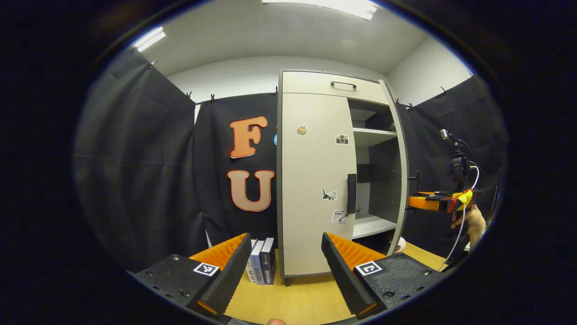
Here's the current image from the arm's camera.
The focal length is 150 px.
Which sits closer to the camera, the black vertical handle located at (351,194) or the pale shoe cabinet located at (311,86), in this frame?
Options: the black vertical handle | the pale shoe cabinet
the black vertical handle

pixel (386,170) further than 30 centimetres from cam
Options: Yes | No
Yes

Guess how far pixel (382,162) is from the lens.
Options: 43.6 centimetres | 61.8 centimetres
61.8 centimetres

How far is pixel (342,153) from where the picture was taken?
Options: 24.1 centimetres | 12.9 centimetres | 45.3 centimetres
45.3 centimetres

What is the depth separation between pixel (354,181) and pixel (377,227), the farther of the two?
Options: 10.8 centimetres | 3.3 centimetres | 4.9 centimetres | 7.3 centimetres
7.3 centimetres

